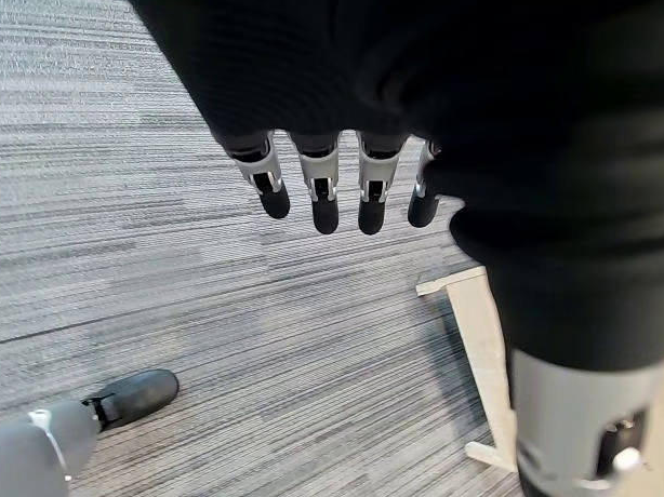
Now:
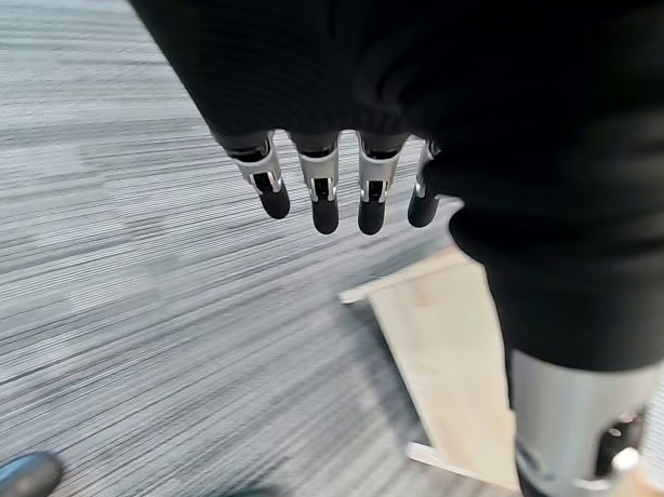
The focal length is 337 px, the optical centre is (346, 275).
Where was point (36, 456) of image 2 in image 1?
[162, 371]
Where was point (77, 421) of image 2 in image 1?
[194, 351]
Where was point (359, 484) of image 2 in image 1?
[415, 468]
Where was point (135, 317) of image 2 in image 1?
[246, 275]
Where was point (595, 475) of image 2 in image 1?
on the gripper
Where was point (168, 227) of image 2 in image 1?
hidden
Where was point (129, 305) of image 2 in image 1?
[243, 264]
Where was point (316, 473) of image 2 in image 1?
[376, 446]
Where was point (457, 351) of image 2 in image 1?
hidden
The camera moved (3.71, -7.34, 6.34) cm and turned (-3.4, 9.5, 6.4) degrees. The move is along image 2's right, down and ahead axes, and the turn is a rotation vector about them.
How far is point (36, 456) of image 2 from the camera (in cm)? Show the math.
Same point in image 1: (162, 371)
Lens distortion: small
With the camera's turn undone = (162, 371) rotated by (3.4, -9.5, -6.4) degrees = (98, 384)
Disparity in y = 384 - 456 = -72 px
Pixels from centre = 384 - 275 = 109 px
Depth = (focal length · move down - pixels from centre · move ahead) / disparity = (337 · (-7.34) - 109 · 6.34) / (-72) = (-2473.58 - 691.06) / (-72) = -3164.64 / (-72) = 44.0 cm
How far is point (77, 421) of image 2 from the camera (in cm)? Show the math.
Same point in image 1: (194, 351)
Lens distortion: small
With the camera's turn undone = (194, 351) rotated by (3.4, -9.5, -6.4) degrees = (133, 357)
Disparity in y = 357 - 421 = -64 px
Pixels from centre = 357 - 275 = 82 px
Depth = (focal length · move down - pixels from centre · move ahead) / disparity = (337 · (-7.34) - 82 · 6.34) / (-64) = (-2473.58 - 519.88) / (-64) = -2993.46 / (-64) = 46.8 cm
